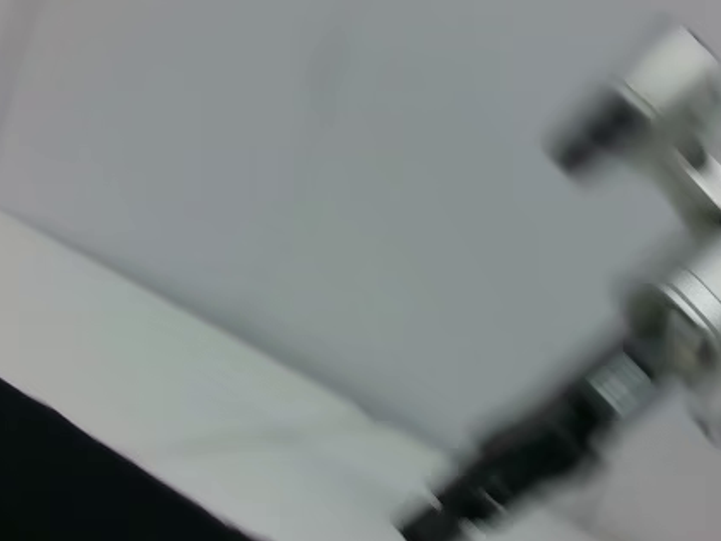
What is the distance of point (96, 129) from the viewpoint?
1.083 m

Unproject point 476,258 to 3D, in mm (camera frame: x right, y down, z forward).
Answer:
(102, -11, 937)

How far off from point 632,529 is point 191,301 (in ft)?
1.523

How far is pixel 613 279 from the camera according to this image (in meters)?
0.894

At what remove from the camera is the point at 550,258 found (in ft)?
2.992

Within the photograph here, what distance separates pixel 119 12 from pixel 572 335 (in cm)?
55.8

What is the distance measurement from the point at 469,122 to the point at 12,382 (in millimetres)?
469

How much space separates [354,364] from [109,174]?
13.15 inches

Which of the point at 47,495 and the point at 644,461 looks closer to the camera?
the point at 47,495

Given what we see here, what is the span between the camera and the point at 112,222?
108.0 cm

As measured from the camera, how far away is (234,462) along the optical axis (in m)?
0.690

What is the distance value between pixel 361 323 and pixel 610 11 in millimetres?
345

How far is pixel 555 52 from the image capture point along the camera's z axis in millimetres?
908

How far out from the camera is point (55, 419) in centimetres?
62.5

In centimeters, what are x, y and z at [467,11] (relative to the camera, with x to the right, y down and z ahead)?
(9.3, -22.8, 93.7)

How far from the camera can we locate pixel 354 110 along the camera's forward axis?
3.214 feet

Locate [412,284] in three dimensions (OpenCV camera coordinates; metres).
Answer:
(0.048, 0.013, 0.959)

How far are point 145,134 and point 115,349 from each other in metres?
0.317

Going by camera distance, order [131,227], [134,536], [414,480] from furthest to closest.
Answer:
[131,227], [414,480], [134,536]

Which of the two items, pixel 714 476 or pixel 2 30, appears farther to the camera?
pixel 2 30

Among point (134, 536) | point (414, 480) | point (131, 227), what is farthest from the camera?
point (131, 227)

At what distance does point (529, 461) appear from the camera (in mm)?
538
